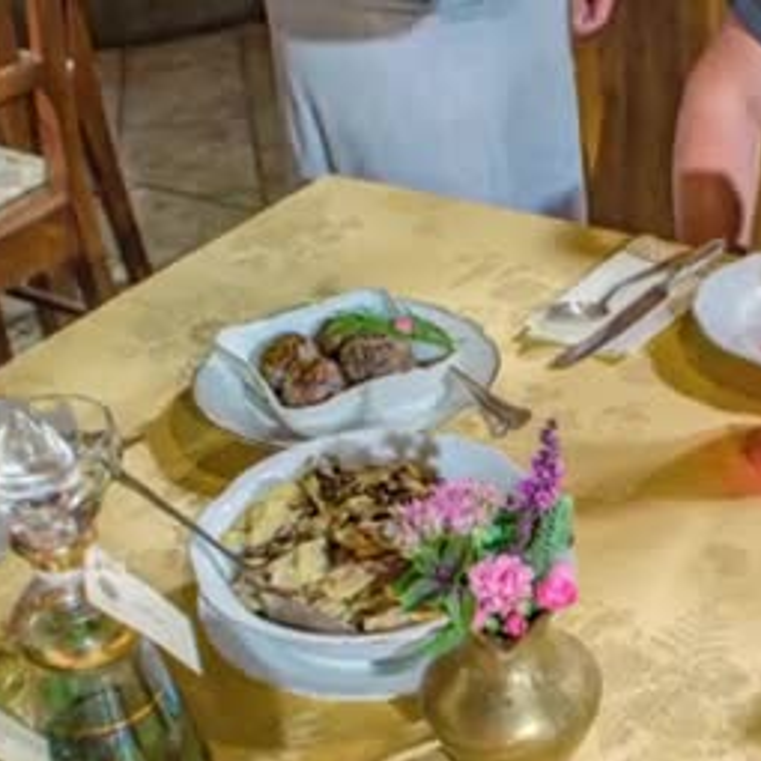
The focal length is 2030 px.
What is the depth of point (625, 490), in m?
1.235
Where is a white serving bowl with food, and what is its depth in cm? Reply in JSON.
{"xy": [329, 544], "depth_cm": 112.6}
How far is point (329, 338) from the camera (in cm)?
132.1
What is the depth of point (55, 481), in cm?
94.3
